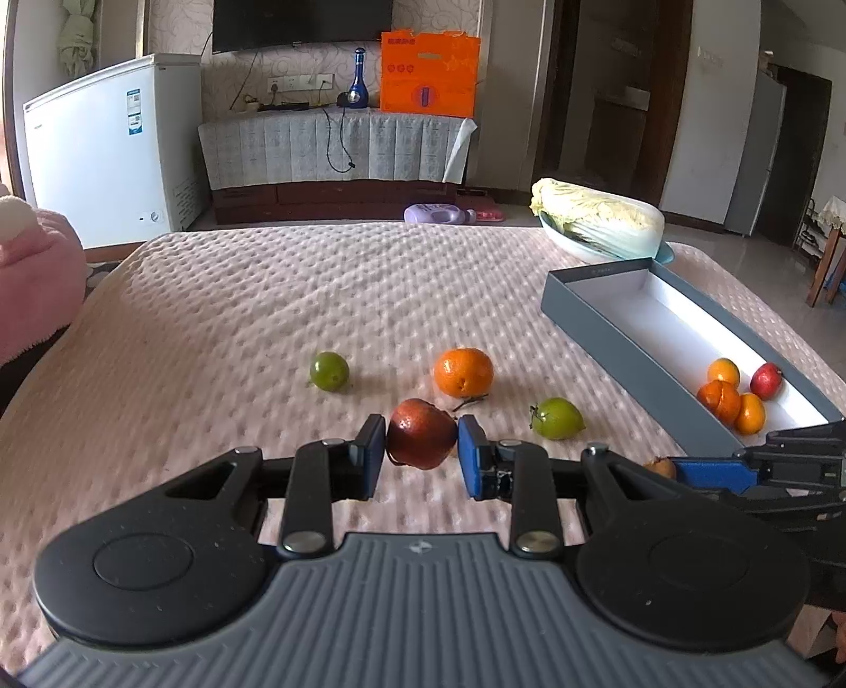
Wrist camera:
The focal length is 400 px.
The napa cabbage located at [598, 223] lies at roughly 47.8 centimeters from the camera.
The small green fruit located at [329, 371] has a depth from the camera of 26.2 centimeters.
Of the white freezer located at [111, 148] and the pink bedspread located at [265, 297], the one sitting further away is the white freezer.
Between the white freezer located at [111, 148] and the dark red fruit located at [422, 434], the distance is 184.0 centimeters.
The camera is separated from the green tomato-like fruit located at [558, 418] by 23.7 centimeters.
